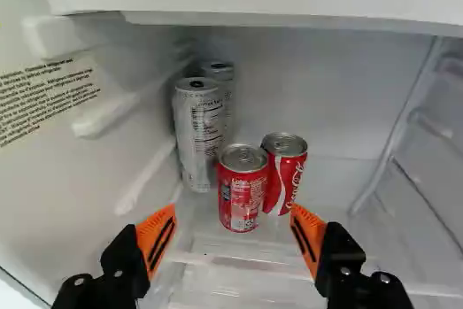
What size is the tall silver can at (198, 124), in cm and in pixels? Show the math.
Physical size ≈ 16.1 cm
Opposite edges: (198, 77), (198, 191)
Size in the image = 191 − 77 = 114 px
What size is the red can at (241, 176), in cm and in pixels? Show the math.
Physical size ≈ 10.8 cm
Opposite edges: (233, 230), (247, 145)
Size in the image = √((247 − 233)² + (230 − 145)²) = 86 px
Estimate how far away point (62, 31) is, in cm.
12.3
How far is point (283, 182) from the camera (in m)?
0.26
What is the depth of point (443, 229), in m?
0.28
